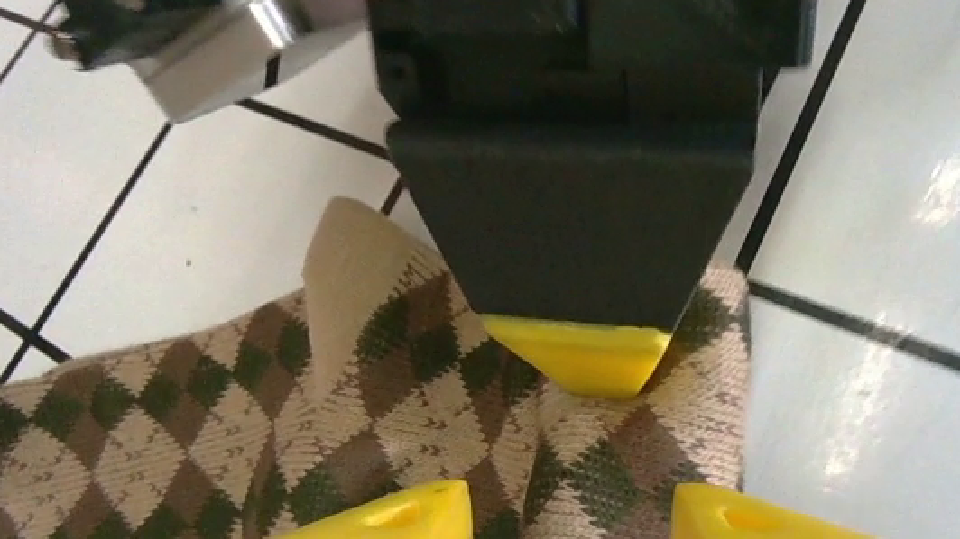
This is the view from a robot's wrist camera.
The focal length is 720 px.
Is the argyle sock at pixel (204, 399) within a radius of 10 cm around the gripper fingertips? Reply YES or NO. NO.
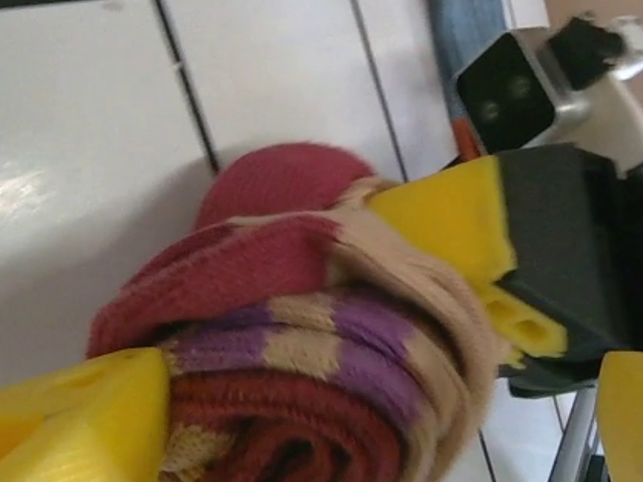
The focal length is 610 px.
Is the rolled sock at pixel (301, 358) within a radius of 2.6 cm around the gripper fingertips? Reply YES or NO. YES.
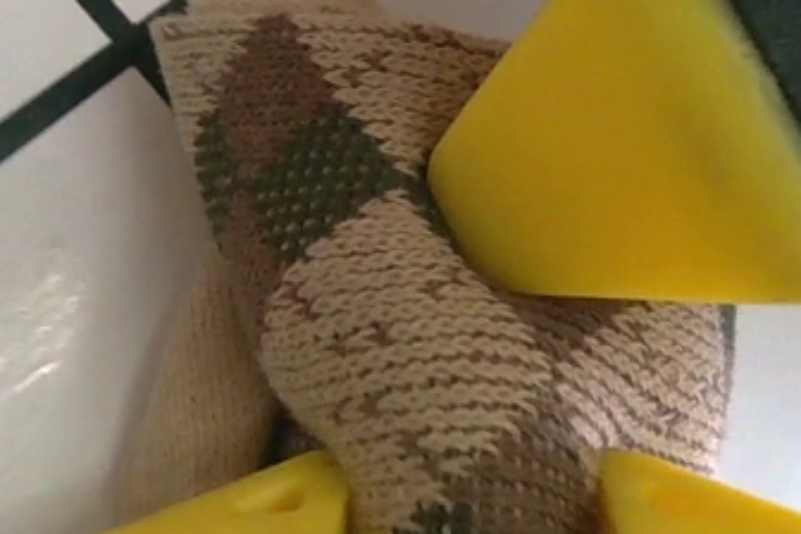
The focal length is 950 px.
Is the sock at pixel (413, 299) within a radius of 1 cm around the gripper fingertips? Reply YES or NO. NO.
